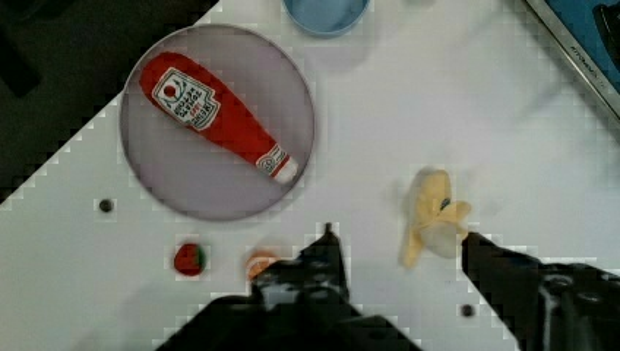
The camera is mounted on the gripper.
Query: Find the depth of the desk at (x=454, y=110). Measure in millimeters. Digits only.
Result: 604
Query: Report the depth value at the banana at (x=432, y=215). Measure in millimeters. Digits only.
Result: 594
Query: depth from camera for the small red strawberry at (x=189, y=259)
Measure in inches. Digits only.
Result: 22.8
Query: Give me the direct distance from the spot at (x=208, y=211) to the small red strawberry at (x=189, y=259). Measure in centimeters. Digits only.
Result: 6.5
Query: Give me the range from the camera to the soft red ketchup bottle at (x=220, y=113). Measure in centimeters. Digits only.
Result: 54.0
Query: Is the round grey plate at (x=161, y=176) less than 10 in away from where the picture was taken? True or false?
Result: false
